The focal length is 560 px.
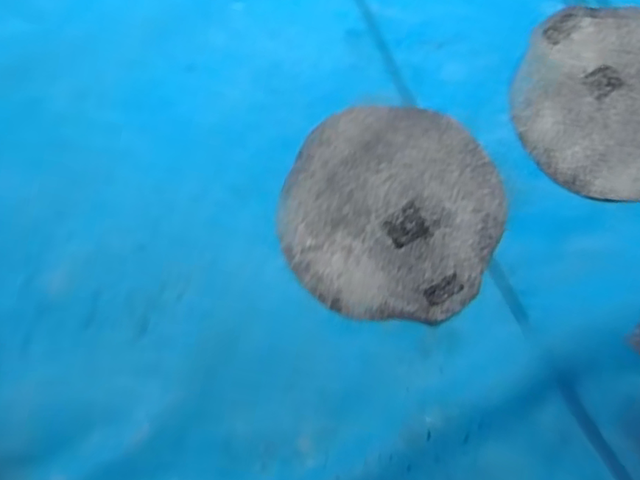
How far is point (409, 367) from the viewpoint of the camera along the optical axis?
1.157 feet

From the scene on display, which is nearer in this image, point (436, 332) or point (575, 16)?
point (436, 332)

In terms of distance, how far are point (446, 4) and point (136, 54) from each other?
0.743 ft

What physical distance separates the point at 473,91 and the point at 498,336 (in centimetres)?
17.2

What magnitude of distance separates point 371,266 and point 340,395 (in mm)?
84

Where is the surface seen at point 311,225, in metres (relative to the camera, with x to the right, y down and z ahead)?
(-0.006, -0.010, 0.374)

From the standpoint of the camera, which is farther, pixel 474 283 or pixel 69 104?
pixel 69 104

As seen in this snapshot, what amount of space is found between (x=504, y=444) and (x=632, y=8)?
0.325 metres

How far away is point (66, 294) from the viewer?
378 mm

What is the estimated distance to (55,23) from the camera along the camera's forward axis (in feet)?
1.382

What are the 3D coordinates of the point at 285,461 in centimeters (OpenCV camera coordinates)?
(-2.1, 13.5, 34.3)

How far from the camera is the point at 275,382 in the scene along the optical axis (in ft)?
1.173

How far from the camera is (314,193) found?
379 millimetres

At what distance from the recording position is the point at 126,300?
1.229 feet

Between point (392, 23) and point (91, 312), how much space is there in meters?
0.288

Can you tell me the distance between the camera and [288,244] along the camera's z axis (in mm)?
374

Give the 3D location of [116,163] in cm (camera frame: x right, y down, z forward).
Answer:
(-13.8, -5.3, 39.5)

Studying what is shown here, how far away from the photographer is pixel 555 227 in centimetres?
36.9

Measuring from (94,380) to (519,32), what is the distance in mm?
375

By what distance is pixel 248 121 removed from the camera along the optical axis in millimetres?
396

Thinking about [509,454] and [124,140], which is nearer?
[509,454]
